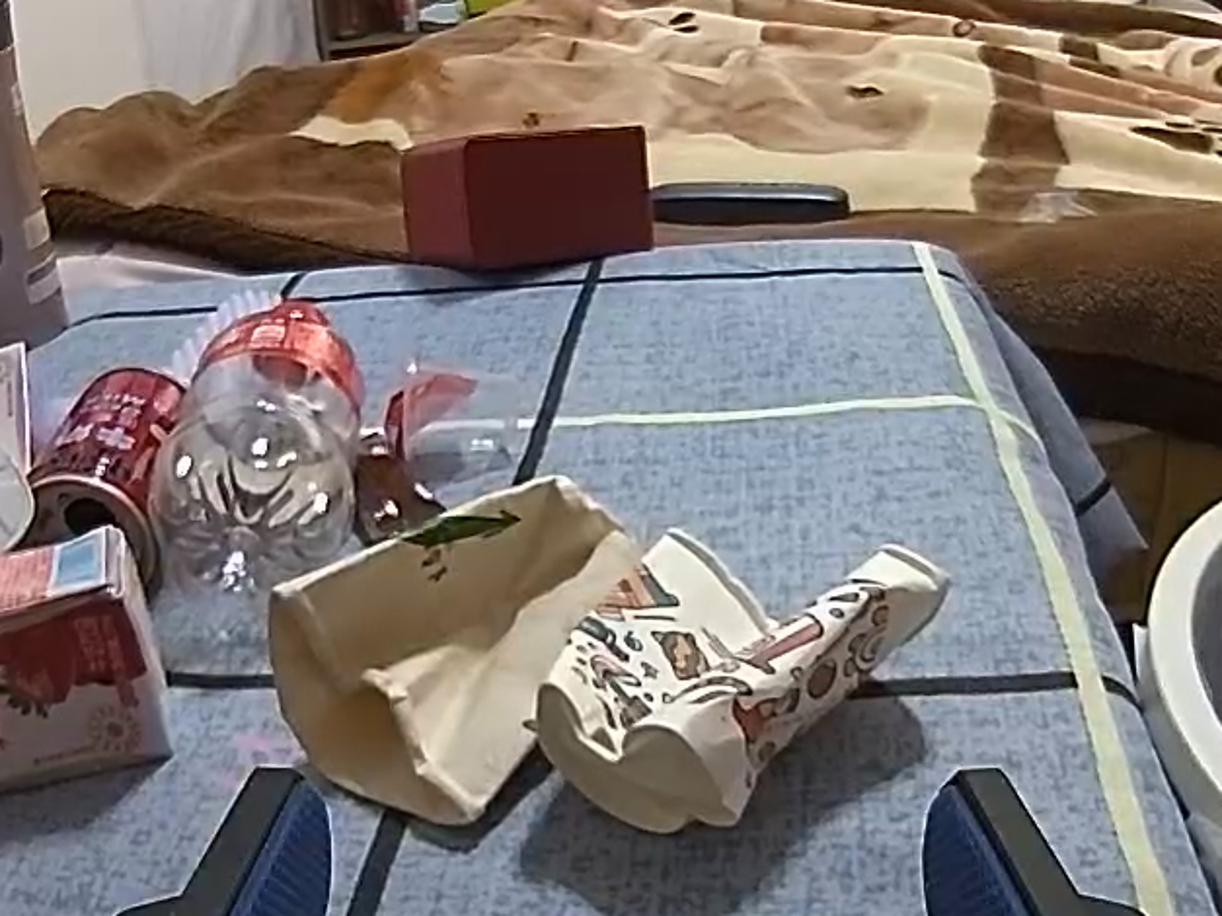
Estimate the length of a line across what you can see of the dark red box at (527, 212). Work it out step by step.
True size ≈ 6.7 cm
Edges: (520, 130), (533, 266)
Size in the image = sqrt((533 - 520)^2 + (266 - 130)^2) = 137 px
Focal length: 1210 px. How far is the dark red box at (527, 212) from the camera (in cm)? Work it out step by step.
Distance from the camera = focal length * true size / size in the image = 1210 * 6.7 / 137 = 59.2 cm
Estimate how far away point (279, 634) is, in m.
0.266
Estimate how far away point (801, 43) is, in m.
1.491
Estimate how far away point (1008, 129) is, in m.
0.977
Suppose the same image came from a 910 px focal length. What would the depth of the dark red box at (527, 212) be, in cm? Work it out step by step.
Distance from the camera = focal length * true size / size in the image = 910 * 6.7 / 137 = 44.5 cm
